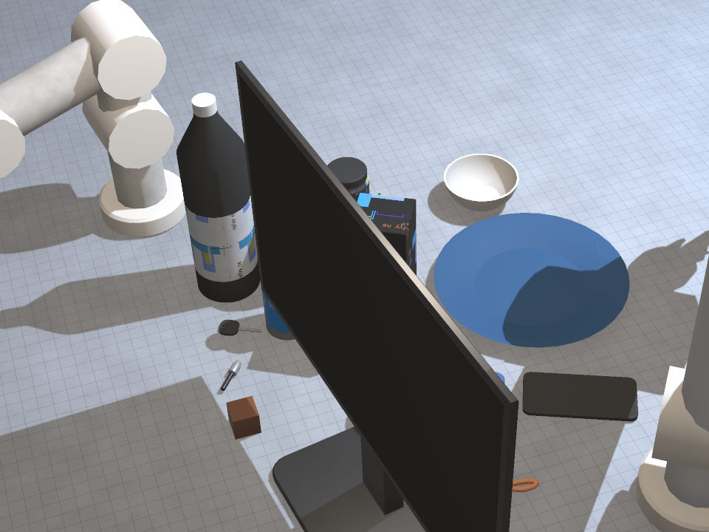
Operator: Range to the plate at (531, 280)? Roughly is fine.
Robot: 1.8 meters
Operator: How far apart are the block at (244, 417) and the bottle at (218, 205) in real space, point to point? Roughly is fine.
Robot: 0.3 meters
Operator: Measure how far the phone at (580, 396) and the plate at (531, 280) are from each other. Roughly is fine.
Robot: 0.2 meters
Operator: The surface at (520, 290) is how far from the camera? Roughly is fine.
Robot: 1.8 meters
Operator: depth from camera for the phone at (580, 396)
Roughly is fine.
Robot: 1.7 meters
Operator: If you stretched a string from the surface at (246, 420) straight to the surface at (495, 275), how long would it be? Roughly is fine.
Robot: 0.4 meters
